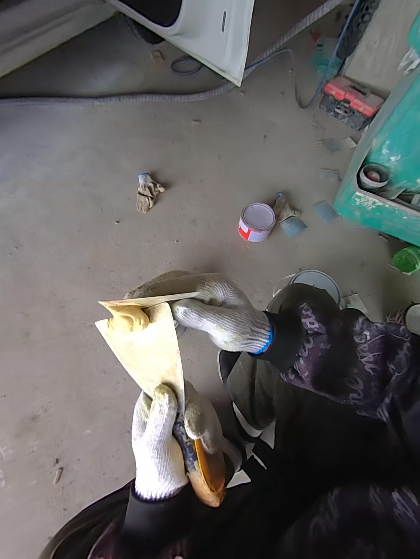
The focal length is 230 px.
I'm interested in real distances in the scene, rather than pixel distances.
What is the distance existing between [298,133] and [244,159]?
0.352m

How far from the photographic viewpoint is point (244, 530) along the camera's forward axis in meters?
0.354

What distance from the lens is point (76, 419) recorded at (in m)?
0.668

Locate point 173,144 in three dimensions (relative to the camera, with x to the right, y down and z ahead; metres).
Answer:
(-0.185, -0.676, 1.152)

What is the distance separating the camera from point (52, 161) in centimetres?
106.0

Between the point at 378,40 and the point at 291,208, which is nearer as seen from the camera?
the point at 291,208

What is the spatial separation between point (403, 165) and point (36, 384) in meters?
1.399

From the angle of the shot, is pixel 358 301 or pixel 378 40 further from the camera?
pixel 378 40

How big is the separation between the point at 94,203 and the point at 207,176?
51.2 centimetres

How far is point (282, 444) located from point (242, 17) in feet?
3.543

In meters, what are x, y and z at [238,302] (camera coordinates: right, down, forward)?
(0.030, 0.024, 0.240)

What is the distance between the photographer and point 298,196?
40.68 inches

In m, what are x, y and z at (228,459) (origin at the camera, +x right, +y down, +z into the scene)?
(0.045, 0.432, 0.549)

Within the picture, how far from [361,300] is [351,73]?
130.5 cm

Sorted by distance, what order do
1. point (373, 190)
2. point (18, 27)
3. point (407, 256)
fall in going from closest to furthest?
1. point (373, 190)
2. point (407, 256)
3. point (18, 27)

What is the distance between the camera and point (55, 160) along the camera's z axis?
1063 millimetres

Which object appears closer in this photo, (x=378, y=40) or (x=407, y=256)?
(x=407, y=256)

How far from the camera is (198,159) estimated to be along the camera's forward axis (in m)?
1.112

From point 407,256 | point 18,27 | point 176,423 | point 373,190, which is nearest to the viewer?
point 176,423

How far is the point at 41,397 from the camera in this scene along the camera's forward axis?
2.213ft

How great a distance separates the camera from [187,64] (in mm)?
1407

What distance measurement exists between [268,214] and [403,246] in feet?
1.778

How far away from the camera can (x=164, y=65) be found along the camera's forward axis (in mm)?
1426
